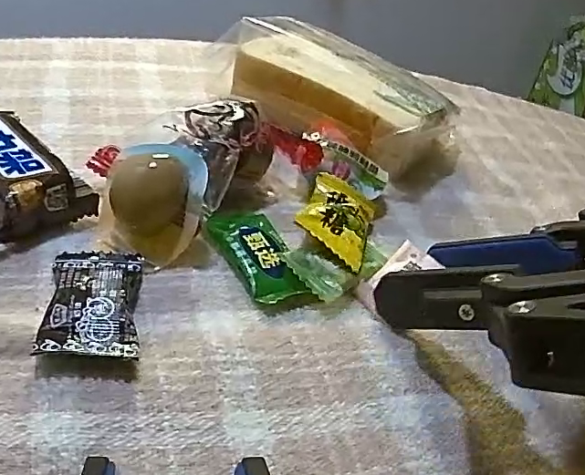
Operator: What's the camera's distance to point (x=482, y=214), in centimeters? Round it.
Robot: Approximately 27 centimeters.
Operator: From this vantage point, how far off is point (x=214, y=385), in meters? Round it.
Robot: Around 0.15 meters.
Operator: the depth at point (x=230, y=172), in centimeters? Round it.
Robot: Close to 20 centimeters.
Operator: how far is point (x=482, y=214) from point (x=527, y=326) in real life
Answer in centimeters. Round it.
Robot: My estimate is 17 centimeters.
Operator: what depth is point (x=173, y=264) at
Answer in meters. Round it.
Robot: 0.18 meters or so.
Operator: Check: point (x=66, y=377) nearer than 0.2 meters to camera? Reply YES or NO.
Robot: YES
